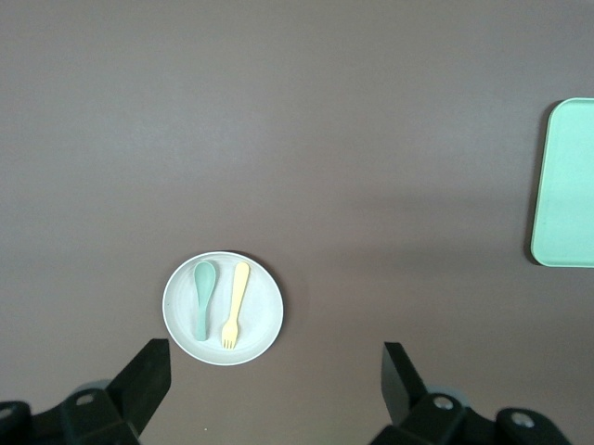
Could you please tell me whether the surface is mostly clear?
Yes

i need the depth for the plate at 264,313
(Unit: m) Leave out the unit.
0.606

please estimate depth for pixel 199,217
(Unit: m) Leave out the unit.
0.583

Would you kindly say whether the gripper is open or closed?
Open

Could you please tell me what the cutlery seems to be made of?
Plastic

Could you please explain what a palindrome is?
A palindrome is a word or phrase that reads the same forwards and backwards, such as "level".

